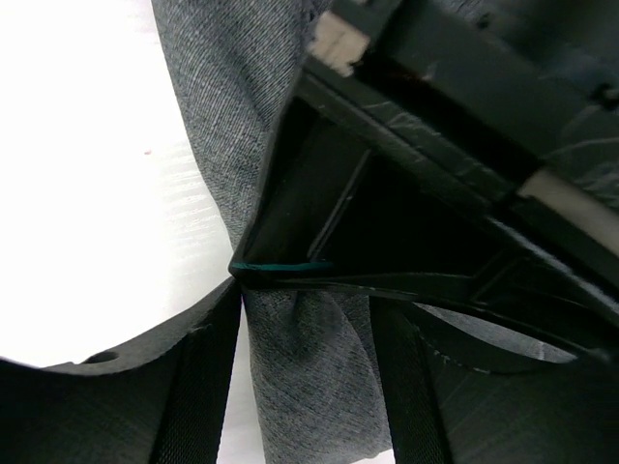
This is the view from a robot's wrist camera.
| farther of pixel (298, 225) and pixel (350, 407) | pixel (350, 407) |
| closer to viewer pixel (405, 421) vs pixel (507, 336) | pixel (405, 421) |
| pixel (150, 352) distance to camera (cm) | 8.1 |
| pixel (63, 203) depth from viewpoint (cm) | 14.0 |
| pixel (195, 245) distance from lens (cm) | 15.6 |
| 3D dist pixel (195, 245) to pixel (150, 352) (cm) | 7.9 |
